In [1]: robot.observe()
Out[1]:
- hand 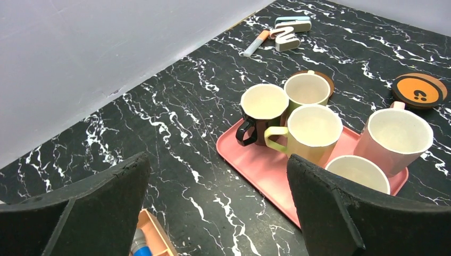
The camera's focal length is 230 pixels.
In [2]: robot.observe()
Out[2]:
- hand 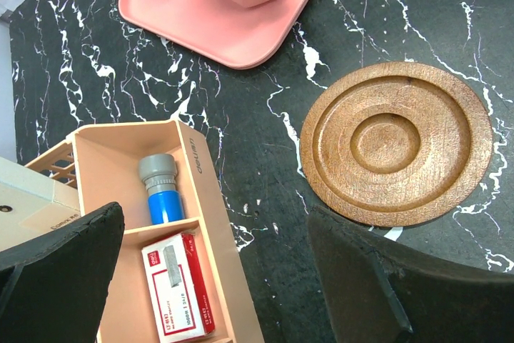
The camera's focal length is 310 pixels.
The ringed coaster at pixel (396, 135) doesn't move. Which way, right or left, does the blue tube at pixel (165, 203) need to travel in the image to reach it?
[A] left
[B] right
B
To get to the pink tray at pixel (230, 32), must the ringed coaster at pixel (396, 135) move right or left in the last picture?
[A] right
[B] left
B
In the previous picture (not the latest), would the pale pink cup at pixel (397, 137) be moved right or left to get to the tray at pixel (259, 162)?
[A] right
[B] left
B
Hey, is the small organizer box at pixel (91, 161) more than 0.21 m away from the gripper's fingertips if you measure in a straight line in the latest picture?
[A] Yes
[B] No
B
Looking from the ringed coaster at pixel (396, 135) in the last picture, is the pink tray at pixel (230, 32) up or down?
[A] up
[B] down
A
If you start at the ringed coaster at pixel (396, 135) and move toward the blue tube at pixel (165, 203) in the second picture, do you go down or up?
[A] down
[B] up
A
